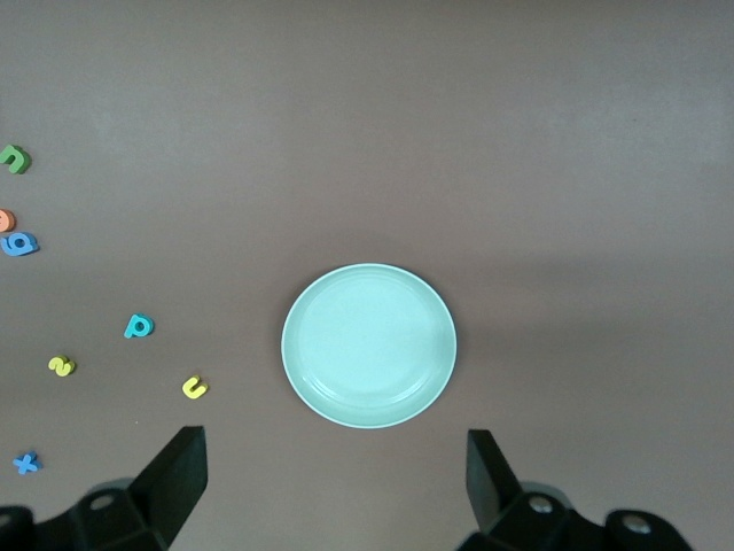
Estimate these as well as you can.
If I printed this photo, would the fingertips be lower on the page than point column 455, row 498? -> No.
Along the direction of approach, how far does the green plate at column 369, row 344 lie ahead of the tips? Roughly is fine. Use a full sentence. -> In the pointing direction, the distance still to close between the jaws and the green plate at column 369, row 344 is 35 cm.
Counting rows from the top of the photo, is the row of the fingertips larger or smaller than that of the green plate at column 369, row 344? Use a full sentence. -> The row number is larger for the fingertips.
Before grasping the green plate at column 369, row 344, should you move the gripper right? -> yes
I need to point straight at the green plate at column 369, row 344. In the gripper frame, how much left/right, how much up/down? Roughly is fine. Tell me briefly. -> Move 1 cm right and 6 cm down.
